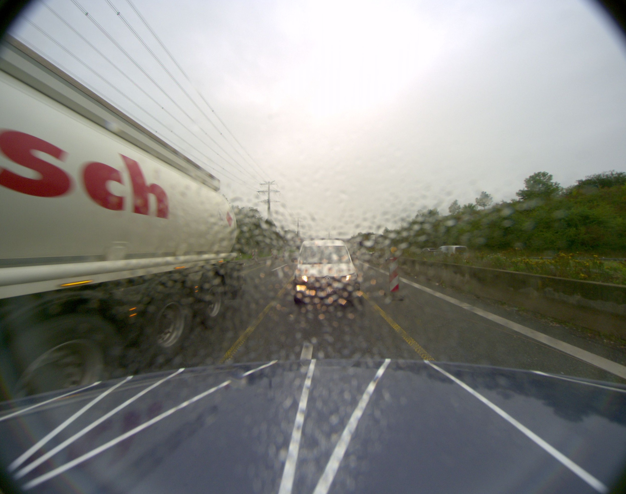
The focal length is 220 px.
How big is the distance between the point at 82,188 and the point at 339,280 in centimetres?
473

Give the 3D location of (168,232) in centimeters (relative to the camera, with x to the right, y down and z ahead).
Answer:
(-213, -25, 321)

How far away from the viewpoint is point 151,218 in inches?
113

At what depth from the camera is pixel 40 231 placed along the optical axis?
173 cm

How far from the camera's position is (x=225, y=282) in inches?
197

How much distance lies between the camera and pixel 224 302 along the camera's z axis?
506 centimetres

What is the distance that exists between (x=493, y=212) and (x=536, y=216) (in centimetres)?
915

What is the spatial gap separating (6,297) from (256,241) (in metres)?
54.2

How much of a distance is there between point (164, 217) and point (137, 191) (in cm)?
50

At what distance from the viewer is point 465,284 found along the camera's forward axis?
7.09 metres

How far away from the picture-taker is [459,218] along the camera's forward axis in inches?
2560

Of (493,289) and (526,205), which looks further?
(526,205)

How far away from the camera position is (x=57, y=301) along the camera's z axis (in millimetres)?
1821

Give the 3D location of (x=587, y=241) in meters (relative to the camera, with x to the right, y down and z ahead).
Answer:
(44.81, -1.38, 36.10)

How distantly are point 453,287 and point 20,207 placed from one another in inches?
365

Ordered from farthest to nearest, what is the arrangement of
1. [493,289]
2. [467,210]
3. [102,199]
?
[467,210]
[493,289]
[102,199]

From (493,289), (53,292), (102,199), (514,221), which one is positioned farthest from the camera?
(514,221)

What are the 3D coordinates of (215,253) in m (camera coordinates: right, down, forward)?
(-2.19, 0.08, 4.86)

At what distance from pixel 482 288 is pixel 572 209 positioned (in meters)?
58.1

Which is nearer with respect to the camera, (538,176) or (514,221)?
(514,221)

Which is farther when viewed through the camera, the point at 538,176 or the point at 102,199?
the point at 538,176

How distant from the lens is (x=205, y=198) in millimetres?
4760

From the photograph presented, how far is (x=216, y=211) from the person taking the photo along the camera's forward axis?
4.92 m
